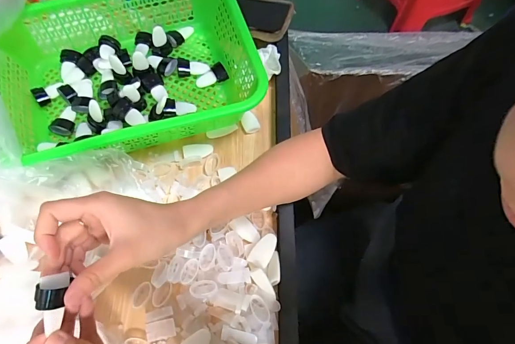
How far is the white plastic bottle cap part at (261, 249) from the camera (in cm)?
40.0
